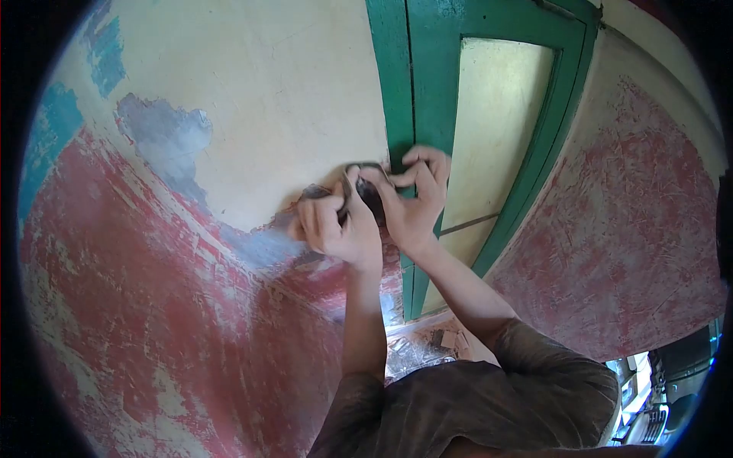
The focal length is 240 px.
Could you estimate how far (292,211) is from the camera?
310mm

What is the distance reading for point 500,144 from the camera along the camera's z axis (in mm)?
347

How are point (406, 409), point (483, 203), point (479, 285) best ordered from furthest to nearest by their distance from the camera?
point (483, 203), point (479, 285), point (406, 409)

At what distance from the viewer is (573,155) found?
36.3cm

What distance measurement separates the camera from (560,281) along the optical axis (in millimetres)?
527

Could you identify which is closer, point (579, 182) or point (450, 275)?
point (450, 275)

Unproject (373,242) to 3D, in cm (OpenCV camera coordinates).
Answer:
(-0.4, 1.7, 30.7)

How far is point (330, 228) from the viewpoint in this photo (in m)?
0.257

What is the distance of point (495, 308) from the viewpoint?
35.0 centimetres

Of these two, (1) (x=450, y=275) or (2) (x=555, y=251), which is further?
(2) (x=555, y=251)

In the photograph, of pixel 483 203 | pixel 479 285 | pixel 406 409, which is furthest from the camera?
pixel 483 203

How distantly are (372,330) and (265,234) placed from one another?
0.227m

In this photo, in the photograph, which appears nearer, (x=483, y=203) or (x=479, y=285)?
(x=479, y=285)

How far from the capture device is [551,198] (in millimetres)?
488

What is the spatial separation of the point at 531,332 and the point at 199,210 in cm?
51.8

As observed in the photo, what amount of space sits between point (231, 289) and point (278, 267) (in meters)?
0.117

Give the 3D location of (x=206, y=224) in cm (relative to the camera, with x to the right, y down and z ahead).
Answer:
(-24.3, -0.7, 27.3)

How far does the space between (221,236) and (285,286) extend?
21.8 cm

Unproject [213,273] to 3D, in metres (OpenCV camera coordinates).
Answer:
(-0.234, 0.064, 0.276)

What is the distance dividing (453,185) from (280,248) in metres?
0.324

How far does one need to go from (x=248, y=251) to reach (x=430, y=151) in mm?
319

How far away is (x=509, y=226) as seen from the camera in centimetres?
63.3

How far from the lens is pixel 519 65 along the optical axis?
21.8 centimetres
